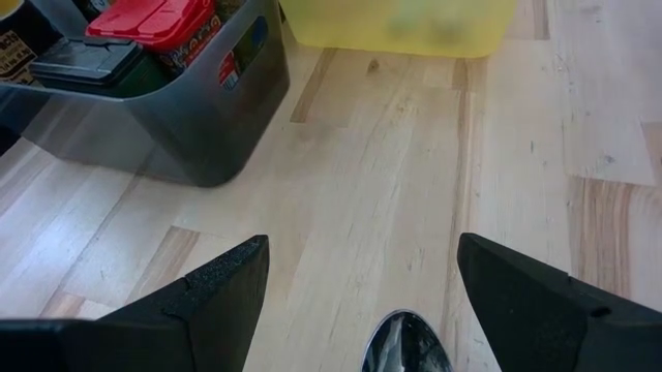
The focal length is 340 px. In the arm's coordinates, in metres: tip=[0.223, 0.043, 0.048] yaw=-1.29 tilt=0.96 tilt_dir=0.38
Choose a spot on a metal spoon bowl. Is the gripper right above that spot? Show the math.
Metal spoon bowl: pixel (407, 342)
Where the gripper would land: (374, 303)
Offset right in the image ~ 0.012 m
Offset up in the image ~ -0.022 m
Image right, in the arm's axes = (cos(yaw), sin(yaw)) = (cos(-1.29), sin(-1.29)) = (0.277, -0.961)
Image up, in the arm's axes = (-sin(yaw), cos(yaw)) = (0.961, 0.277)
Move = offset right * image right + offset up * image up = 0.012 * (0.277, -0.961) + (-0.022) * (0.961, 0.277) = (-0.018, -0.018) m
New position = tip + move = (0.223, 0.043) + (-0.018, -0.018) = (0.205, 0.025) m
Distance to move = sqrt((-0.018)**2 + (-0.018)**2) = 0.025 m
Lined up (within 0.02 m)? 0.025 >= 0.02, so no
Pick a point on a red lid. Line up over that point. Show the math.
Red lid: pixel (150, 19)
Where the gripper would land: (374, 303)
Offset right in the image ~ -0.105 m
Offset up in the image ~ 0.129 m
Image right, in the arm's axes = (cos(yaw), sin(yaw)) = (cos(-1.29), sin(-1.29)) = (0.277, -0.961)
Image up, in the arm's axes = (-sin(yaw), cos(yaw)) = (0.961, 0.277)
Move = offset right * image right + offset up * image up = -0.105 * (0.277, -0.961) + 0.129 * (0.961, 0.277) = (0.095, 0.137) m
New position = tip + move = (0.223, 0.043) + (0.095, 0.137) = (0.318, 0.180) m
Distance to move = sqrt(0.095**2 + 0.137**2) = 0.167 m
Already lined up (within 0.02 m)? 0.167 >= 0.02, so no
